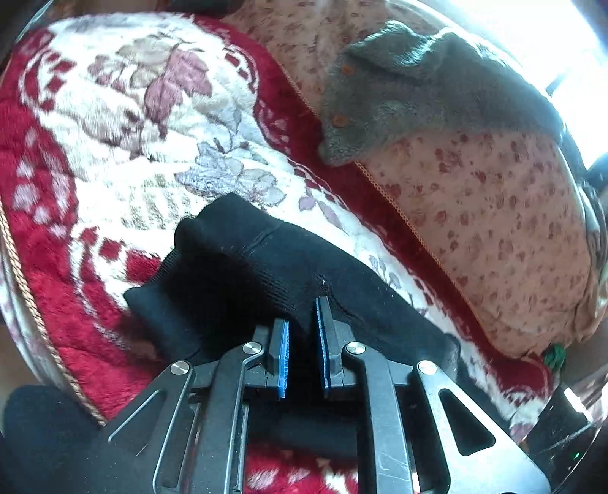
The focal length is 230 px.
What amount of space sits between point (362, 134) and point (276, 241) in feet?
1.057

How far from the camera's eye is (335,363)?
0.252ft

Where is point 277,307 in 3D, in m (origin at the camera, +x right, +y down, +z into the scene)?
(-0.012, 0.029, 0.114)

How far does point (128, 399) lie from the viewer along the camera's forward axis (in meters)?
0.090

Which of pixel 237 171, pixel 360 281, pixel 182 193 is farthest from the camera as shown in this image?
pixel 237 171

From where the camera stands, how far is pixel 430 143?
0.387m

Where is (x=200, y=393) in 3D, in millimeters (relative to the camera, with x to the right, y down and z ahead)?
(-35, 50, 63)

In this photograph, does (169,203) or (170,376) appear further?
(169,203)

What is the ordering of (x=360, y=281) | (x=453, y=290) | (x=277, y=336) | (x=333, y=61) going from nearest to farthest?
(x=277, y=336) → (x=360, y=281) → (x=333, y=61) → (x=453, y=290)

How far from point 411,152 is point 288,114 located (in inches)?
9.67

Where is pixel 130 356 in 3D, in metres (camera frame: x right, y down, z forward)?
(-0.106, 0.067, 0.105)

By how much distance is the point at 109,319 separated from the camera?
0.353ft

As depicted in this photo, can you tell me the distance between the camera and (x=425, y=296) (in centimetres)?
33.9

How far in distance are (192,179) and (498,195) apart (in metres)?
0.574

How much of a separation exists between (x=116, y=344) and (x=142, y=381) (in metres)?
0.029

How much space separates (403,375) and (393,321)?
3.72 inches

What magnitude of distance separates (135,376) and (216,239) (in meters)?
0.103

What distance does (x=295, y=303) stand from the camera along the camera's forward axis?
12.0 centimetres

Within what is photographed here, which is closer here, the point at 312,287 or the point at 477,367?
the point at 312,287

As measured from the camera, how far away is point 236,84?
284 millimetres

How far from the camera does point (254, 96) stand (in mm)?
325

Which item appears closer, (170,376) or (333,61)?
(170,376)

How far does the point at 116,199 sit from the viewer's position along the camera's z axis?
0.517ft
